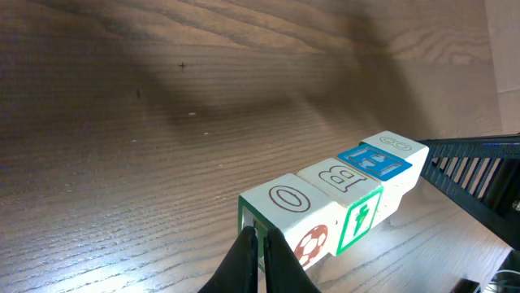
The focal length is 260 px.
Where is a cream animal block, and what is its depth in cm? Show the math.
Location: (286, 204)
Edges: (238, 222), (335, 221)
Size in pixels = √((335 - 238)² + (222 - 221)²) = 97 px
True size ≈ 4.0 cm
Depth = focal length × true size / size in pixels = 260 × 4.0 / 97 = 10.7 cm
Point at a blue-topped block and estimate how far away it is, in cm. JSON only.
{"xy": [378, 163], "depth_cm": 13.6}
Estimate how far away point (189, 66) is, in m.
0.195
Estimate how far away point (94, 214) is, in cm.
15.5
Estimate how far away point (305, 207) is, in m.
0.101
